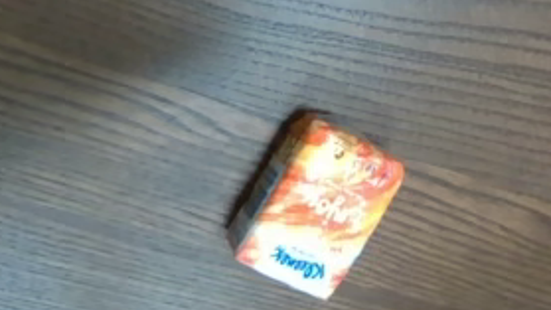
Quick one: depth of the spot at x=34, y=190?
Approx. 28.8 centimetres.
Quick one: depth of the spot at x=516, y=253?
Approx. 35.5 centimetres.
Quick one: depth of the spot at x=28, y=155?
Approx. 28.1 centimetres.
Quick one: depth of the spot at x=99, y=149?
Approx. 28.7 centimetres.
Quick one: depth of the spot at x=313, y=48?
Approx. 29.0 centimetres.
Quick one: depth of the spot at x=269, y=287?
Approx. 33.1 centimetres.
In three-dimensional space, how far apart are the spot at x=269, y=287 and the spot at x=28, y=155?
Approx. 13.5 centimetres.
